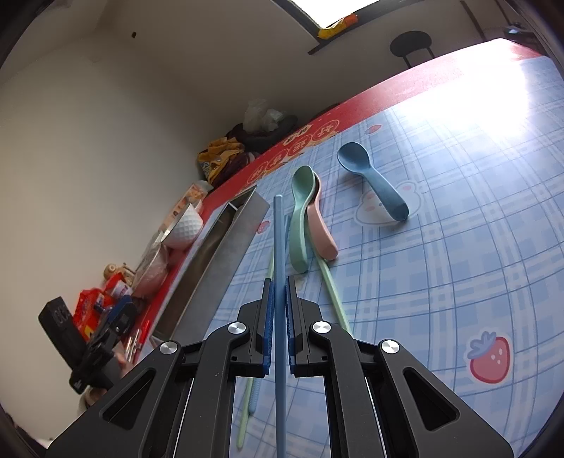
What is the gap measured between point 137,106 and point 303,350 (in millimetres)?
1393

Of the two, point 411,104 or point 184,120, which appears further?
point 184,120

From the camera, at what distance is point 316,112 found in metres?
1.132

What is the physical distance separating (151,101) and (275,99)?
768 mm

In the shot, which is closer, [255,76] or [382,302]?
[382,302]

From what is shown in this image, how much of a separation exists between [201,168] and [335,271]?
45.29 inches

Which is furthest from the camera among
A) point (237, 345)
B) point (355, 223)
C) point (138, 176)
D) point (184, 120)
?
point (184, 120)

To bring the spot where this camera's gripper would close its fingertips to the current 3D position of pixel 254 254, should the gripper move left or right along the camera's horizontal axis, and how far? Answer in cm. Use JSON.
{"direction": "left", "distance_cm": 3.2}

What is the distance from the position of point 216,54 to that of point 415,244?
147.3cm

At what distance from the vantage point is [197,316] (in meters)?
0.239

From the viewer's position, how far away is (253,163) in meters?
0.679

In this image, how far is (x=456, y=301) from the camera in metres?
0.087

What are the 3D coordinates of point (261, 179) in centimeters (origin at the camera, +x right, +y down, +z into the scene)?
(-3.8, -12.4, 48.7)

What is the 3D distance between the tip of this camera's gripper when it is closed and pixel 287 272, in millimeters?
85

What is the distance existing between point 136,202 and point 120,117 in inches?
20.61

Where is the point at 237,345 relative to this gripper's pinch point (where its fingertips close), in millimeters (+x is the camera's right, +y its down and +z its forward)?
(-16, 5, -56)

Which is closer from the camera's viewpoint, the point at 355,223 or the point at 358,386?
the point at 358,386

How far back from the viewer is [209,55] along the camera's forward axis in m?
0.973

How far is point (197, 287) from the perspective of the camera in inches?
9.68

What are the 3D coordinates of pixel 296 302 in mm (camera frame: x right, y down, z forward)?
(9, 31, 96)

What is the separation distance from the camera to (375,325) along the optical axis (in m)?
0.118

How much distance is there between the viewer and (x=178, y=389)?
0.055m

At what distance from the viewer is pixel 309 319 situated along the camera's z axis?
0.283 feet

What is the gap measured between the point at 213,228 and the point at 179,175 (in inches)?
32.90

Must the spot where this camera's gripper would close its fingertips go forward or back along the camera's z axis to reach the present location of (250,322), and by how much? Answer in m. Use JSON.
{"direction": "back", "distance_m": 0.043}

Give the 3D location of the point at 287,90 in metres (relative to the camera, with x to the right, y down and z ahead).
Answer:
(0.055, -0.840, 1.073)

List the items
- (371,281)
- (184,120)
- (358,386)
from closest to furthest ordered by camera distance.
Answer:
(358,386), (371,281), (184,120)
